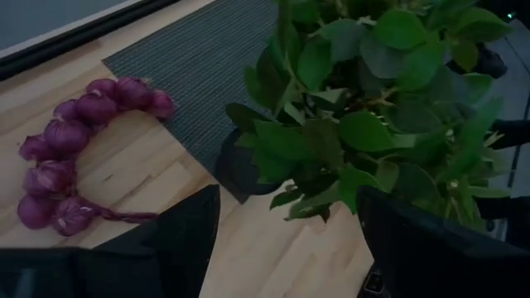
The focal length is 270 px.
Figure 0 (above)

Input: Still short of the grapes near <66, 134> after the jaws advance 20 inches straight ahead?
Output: no
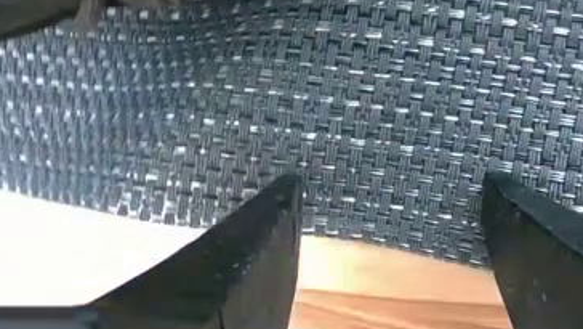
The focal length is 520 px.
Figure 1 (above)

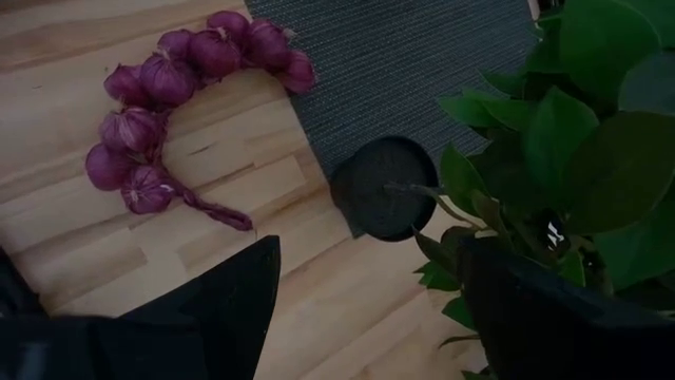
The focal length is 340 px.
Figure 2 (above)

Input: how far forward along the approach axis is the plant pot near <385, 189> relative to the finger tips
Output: 10.9 inches from the fingertips.
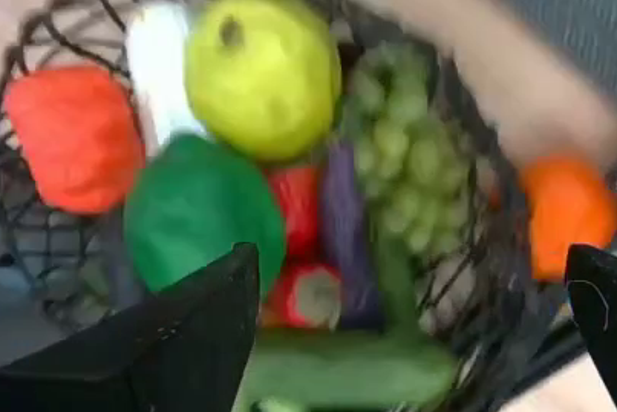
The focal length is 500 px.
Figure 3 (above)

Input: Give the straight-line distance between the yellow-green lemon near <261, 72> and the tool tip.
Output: 5.0 inches, roughly.
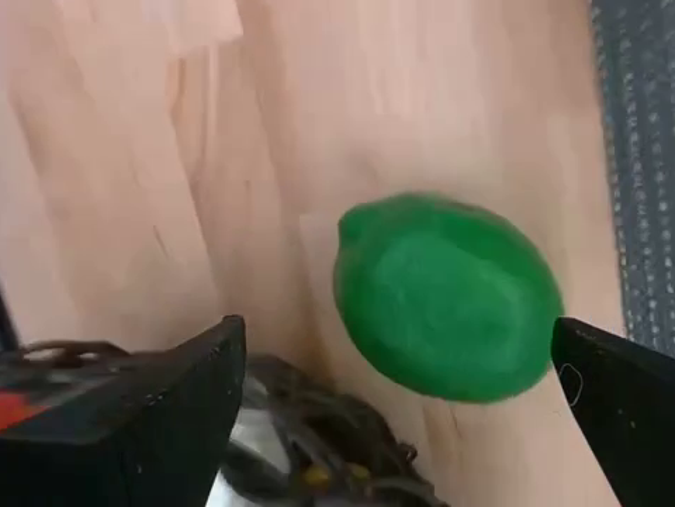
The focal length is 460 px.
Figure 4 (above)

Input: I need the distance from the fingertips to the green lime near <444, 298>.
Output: Roughly 1.3 inches.
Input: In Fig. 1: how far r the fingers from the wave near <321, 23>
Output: The gap is 1.7 inches.
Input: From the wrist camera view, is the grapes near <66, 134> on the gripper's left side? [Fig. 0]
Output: yes
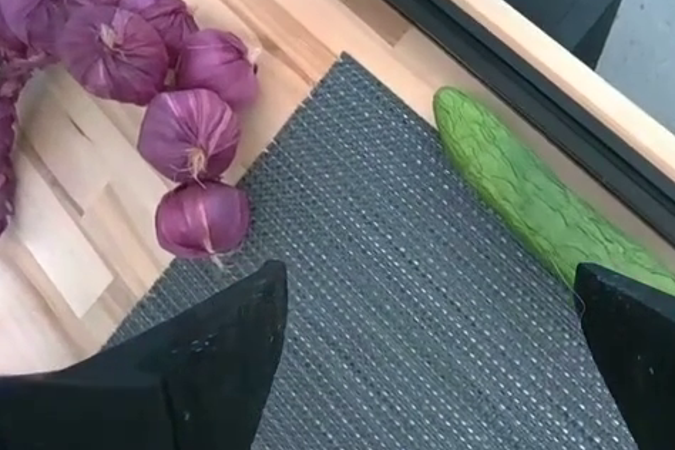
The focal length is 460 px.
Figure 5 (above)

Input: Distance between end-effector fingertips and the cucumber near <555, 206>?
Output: Close to 5.0 inches.
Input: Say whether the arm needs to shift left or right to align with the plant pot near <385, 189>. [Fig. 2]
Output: Confirmed: right.
